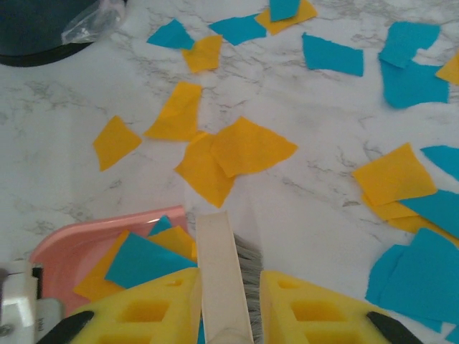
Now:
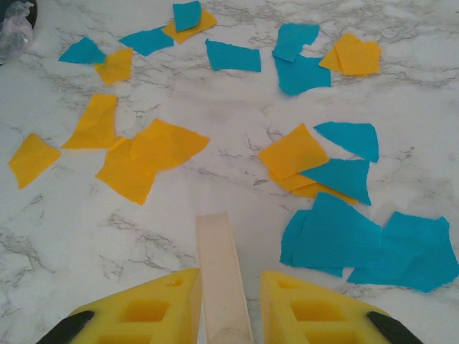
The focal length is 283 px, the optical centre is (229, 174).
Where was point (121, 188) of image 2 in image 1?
[199, 187]
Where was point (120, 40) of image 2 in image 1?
[209, 26]
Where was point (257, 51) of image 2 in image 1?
[360, 51]
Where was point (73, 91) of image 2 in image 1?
[158, 76]
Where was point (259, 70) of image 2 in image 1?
[361, 74]
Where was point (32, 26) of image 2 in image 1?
[125, 4]
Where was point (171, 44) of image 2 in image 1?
[264, 35]
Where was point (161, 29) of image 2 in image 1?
[254, 17]
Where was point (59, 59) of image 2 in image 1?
[147, 41]
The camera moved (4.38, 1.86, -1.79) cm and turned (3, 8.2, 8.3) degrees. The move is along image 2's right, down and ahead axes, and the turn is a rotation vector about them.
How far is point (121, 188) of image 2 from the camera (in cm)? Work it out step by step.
Same point in image 1: (199, 187)
Lens distortion: small
Corrected for the turn = (199, 187) rotated by (-3, -8.2, -8.3) degrees = (160, 210)
Shift in x = 160 - 121 = 39 px
Pixels from centre = 160 - 229 = -69 px
Depth = (focal length * move right - pixels from centre * move ahead) / shift = (283 * 4.38 - (-69) * (-1.79)) / 39 = (1239.54 - 123.51) / 39 = 1116.03 / 39 = 28.6 cm
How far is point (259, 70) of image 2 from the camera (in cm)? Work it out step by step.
Same point in image 1: (361, 74)
Lens distortion: small
Corrected for the turn = (361, 74) rotated by (-3, -8.2, -8.3) degrees = (299, 81)
Shift in x = 299 - 259 = 40 px
Pixels from centre = 299 - 229 = 70 px
Depth = (focal length * move right - pixels from centre * move ahead) / shift = (283 * 4.38 - 70 * (-1.79)) / 40 = (1239.54 - (-125.3)) / 40 = 1364.84 / 40 = 34.1 cm
